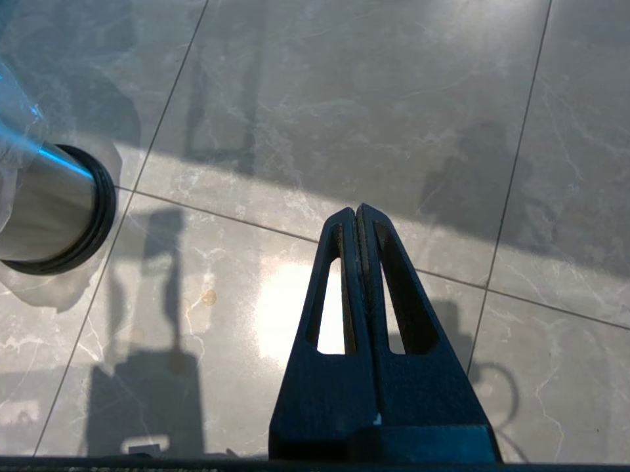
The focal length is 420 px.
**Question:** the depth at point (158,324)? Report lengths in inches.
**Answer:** approx. 25.9in

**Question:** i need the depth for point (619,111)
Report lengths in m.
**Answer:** approx. 0.643m

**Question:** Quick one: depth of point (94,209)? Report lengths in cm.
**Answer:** approx. 67.4cm

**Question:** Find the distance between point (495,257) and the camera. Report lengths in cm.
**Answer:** approx. 61.8cm

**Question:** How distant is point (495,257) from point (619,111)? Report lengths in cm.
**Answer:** approx. 31.0cm

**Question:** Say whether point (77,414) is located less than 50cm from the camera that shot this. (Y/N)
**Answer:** N

